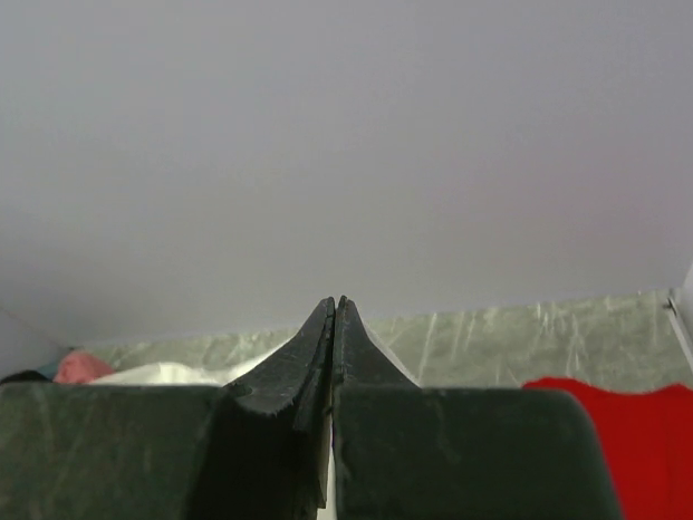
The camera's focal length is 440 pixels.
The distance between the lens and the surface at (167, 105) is 464 mm.
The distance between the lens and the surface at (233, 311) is 790 mm.
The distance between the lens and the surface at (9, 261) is 728 mm.
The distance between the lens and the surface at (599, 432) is 528 mm.
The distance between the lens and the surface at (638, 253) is 582 mm.
